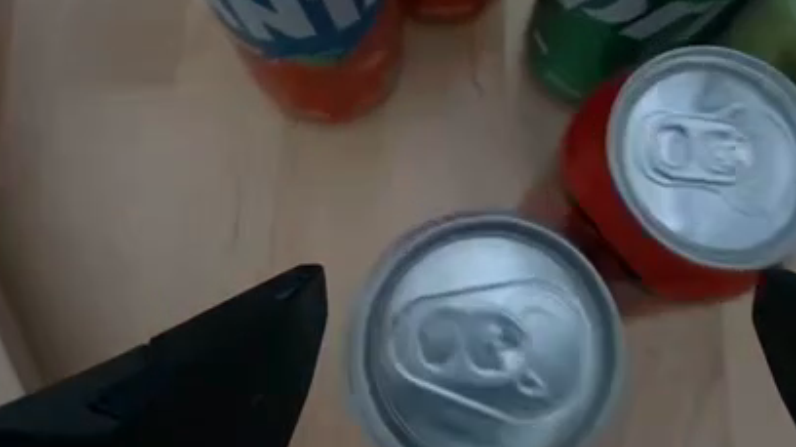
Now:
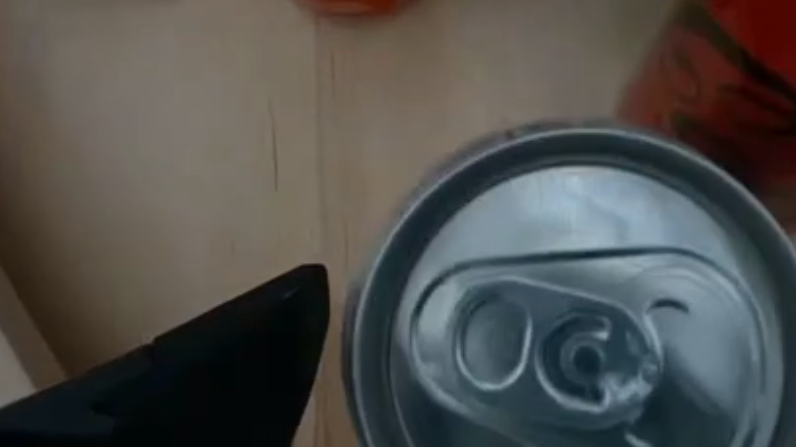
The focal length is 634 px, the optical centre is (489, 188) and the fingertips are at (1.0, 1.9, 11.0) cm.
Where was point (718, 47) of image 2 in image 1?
[563, 192]
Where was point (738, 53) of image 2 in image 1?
[571, 199]
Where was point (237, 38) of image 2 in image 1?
[216, 121]
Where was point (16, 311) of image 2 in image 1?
[7, 321]
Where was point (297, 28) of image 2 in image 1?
[267, 120]
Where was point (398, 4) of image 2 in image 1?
[353, 115]
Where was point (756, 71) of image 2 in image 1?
[579, 212]
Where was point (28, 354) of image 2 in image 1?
[14, 357]
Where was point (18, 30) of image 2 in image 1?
[27, 94]
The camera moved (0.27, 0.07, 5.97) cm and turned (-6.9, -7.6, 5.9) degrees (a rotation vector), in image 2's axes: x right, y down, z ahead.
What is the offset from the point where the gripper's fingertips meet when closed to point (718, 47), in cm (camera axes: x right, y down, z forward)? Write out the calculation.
In image 1: (563, 192)
Lens distortion: small
With the camera's turn undone = (563, 192) rotated by (6.9, 7.6, -5.9) degrees = (647, 102)
Shift in x = 647 - 718 = -71 px
Pixels from centre = 647 - 489 = 158 px
Depth = (focal length · move right - pixels from centre · move ahead) / shift = (634 · 0.27 - 158 · 5.97) / (-71) = (171.18 - 943.26) / (-71) = -772.08 / (-71) = 10.9 cm
Right of the camera = (x - centre x) · depth / focal length = (718 - 489) · 10.9 / 634 = 3.9 cm
Down from the camera = (y - centre y) · depth / focal length = (47 - 188) · 10.9 / 634 = -2.4 cm
From the fingertips = (right, down, depth) - fingertips = (3.9, -2.4, 10.9) - (1.0, 1.9, 11.0) = (2.9, -4.3, -0.1) cm
Between the fingers? no
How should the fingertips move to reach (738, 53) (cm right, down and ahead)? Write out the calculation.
In image 1: (571, 199)
Lens distortion: small
With the camera's turn undone = (571, 199) rotated by (6.9, 7.6, -5.9) degrees = (656, 108)
Shift in x = 656 - 738 = -82 px
Pixels from centre = 656 - 489 = 167 px
Depth = (focal length · move right - pixels from centre · move ahead) / shift = (634 · 0.27 - 167 · 5.97) / (-82) = (171.18 - 996.99) / (-82) = -825.81 / (-82) = 10.1 cm
Right of the camera = (x - centre x) · depth / focal length = (738 - 489) · 10.1 / 634 = 4.0 cm
Down from the camera = (y - centre y) · depth / focal length = (53 - 188) · 10.1 / 634 = -2.2 cm
From the fingertips = (right, down, depth) - fingertips = (4.0, -2.2, 10.1) - (1.0, 1.9, 11.0) = (3.0, -4.1, -0.9) cm
Between the fingers? no
